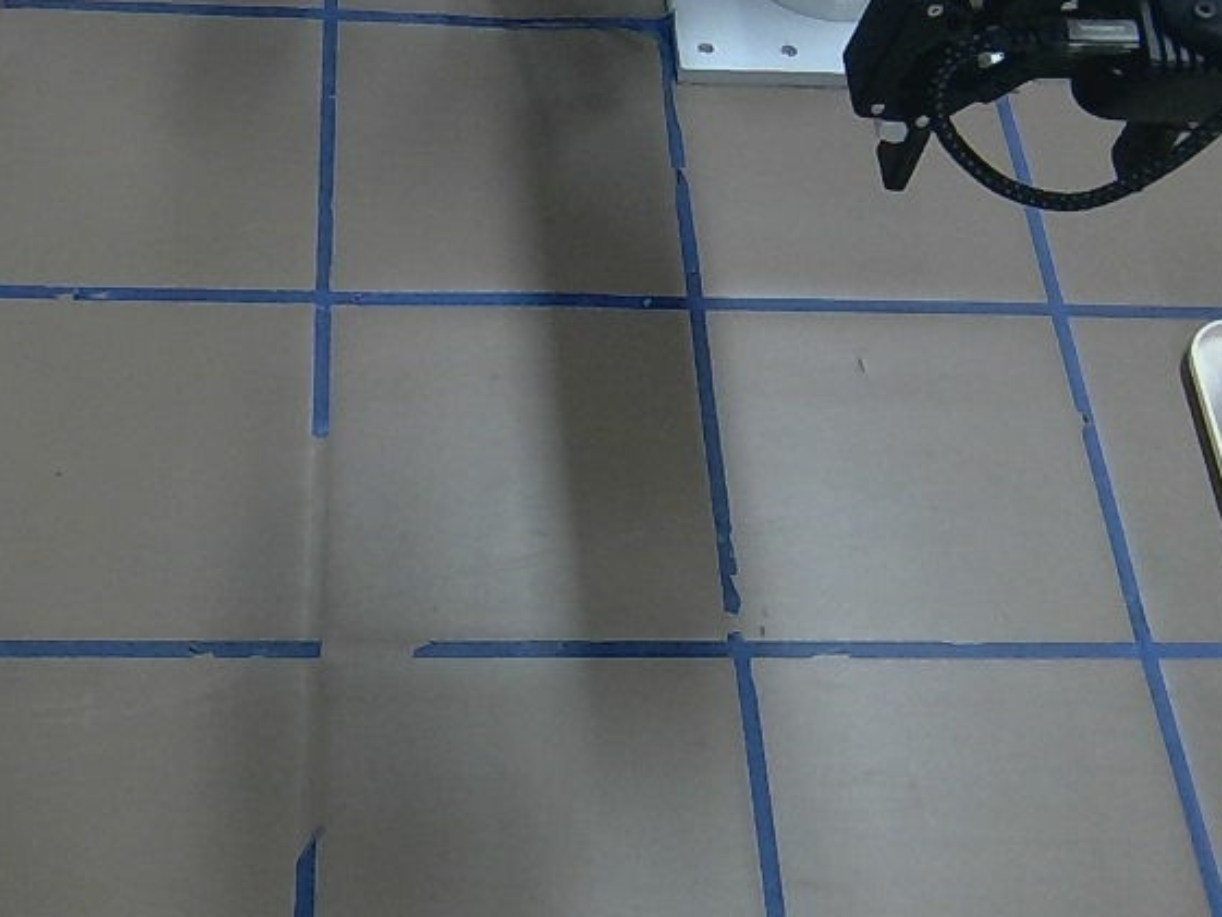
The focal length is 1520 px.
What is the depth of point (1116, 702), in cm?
86.0
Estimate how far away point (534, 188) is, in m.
1.027
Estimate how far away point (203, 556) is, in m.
0.874
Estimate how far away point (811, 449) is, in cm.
93.7
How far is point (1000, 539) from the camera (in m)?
0.905
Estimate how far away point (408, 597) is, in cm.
87.1
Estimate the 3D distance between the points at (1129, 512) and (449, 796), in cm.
44.7
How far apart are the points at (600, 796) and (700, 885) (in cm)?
6.9
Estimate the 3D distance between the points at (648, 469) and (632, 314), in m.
0.114
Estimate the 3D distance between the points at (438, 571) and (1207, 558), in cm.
45.9
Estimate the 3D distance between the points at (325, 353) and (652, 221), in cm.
24.1
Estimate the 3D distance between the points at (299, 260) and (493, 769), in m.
0.358
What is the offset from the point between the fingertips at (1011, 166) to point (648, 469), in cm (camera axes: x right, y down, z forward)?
-9.3, 12.6, 34.0
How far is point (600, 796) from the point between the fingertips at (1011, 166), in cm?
40.5
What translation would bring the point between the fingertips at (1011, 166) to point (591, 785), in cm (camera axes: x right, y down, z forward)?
-13.7, 29.5, 24.3
